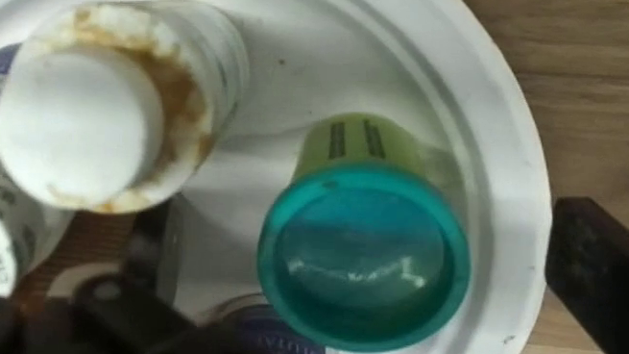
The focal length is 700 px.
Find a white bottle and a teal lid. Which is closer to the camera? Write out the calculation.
White bottle: at (127, 79), depth ~ 12.5 cm
Teal lid: at (362, 247), depth ~ 16.5 cm
Depths: 12.5 < 16.5
Closer: white bottle
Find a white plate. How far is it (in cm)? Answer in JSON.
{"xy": [366, 40], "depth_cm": 19.8}
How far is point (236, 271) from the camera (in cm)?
23.7
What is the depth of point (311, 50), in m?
0.204
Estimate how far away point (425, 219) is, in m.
0.161
